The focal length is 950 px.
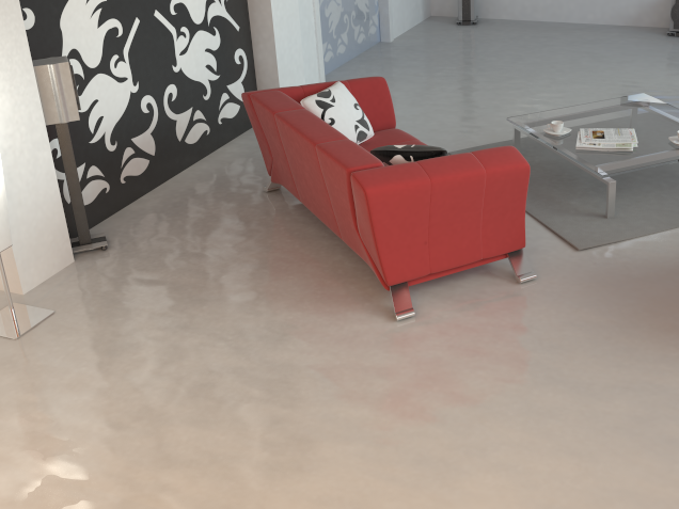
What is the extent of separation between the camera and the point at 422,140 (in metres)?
6.83

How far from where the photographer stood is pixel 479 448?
371 centimetres

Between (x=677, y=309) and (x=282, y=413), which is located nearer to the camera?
(x=282, y=413)

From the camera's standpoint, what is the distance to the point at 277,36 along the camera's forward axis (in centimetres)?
707

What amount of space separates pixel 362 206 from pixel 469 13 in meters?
5.97

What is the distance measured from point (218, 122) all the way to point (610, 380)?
3.83 m

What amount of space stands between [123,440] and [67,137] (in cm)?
201

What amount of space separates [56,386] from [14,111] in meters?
1.47

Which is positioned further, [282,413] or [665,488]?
[282,413]

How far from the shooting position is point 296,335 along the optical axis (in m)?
4.56

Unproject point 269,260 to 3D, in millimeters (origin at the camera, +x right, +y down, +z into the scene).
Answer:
(-384, 34, 5283)

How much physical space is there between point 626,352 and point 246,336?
5.83ft

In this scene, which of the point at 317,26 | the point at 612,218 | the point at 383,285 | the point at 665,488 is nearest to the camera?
the point at 665,488

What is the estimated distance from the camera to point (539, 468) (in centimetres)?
357

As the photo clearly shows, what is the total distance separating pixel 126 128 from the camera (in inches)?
236

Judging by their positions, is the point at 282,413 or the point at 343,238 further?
the point at 343,238

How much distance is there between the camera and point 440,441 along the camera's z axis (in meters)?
3.77

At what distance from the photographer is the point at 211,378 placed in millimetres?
4295

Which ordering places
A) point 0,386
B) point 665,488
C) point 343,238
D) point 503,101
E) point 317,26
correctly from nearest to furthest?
point 665,488
point 0,386
point 343,238
point 503,101
point 317,26

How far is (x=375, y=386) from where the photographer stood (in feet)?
13.6

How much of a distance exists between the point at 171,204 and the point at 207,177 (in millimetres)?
454

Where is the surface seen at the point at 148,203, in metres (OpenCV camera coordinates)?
(-1.21, -0.33, 6.13)

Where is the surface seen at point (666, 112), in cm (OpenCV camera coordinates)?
(218, -95, 615)
